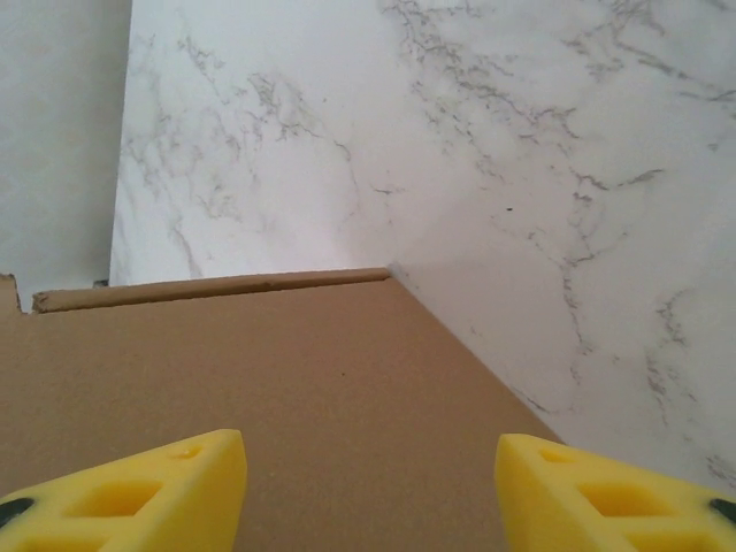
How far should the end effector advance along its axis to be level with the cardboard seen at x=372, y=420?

4.5 centimeters.

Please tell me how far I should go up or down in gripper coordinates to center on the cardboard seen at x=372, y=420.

Down by 3.1 centimeters.

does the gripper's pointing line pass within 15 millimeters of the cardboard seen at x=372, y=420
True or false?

False.

